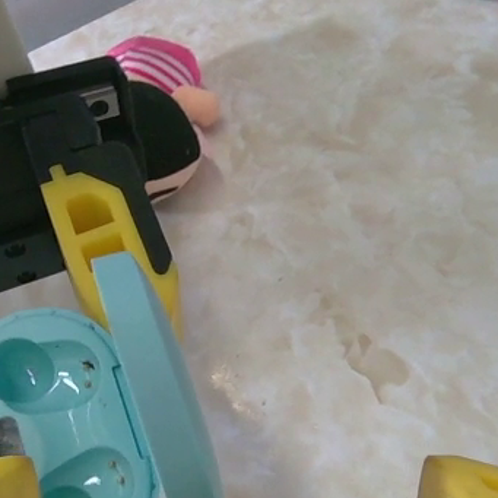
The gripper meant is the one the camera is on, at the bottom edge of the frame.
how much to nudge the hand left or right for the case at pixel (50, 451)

left: 1.5 in

